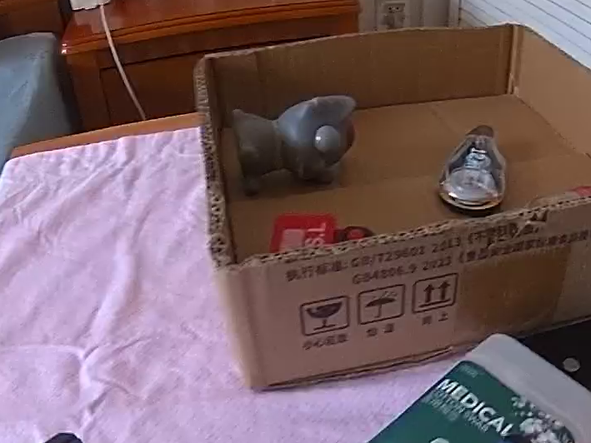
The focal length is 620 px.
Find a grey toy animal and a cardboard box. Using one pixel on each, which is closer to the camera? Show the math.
Grey toy animal: pixel (309, 137), depth ~ 35.0 cm
Cardboard box: pixel (439, 280), depth ~ 25.5 cm
Comparison: 25.5 < 35.0
Closer: cardboard box
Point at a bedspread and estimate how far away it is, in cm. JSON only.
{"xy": [87, 325], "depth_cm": 32.4}
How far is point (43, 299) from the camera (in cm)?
34.2
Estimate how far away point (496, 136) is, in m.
0.415
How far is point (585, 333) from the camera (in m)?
0.284
